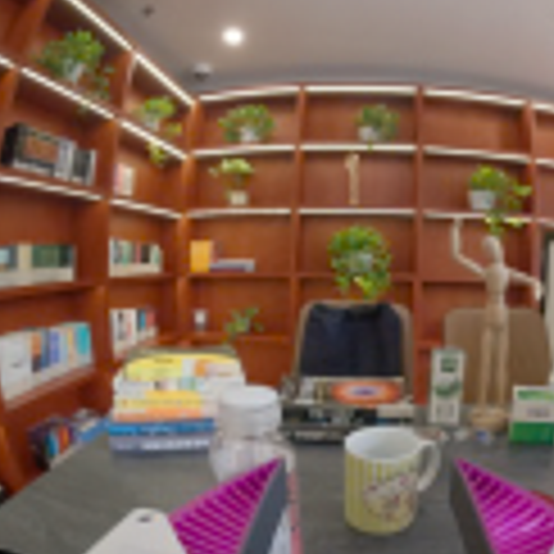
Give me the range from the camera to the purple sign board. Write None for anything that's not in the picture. None
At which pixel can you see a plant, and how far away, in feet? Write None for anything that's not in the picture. (361, 265), 8.0 feet
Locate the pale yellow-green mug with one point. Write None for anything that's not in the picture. (392, 479)
